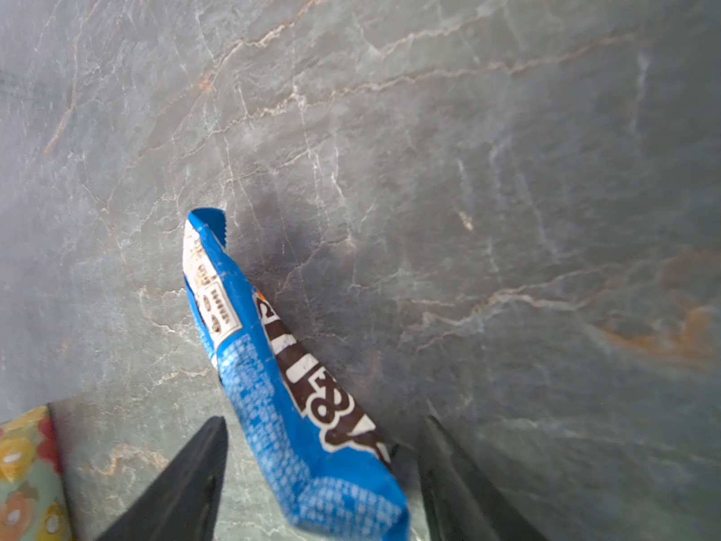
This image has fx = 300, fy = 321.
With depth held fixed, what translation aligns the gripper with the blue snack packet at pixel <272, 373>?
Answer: Left 0.6 in, then up 0.8 in.
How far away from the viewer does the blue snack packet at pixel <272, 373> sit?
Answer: About 3.5 in.
